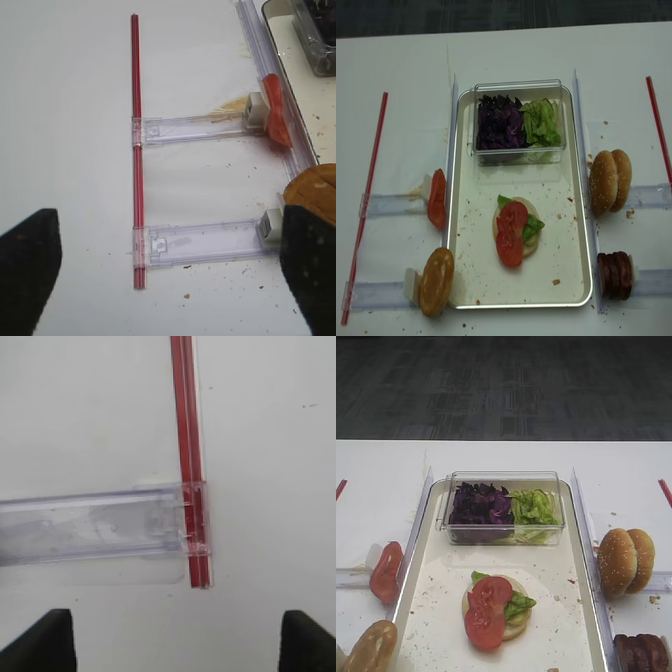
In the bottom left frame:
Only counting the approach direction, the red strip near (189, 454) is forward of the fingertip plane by 0.11 m.
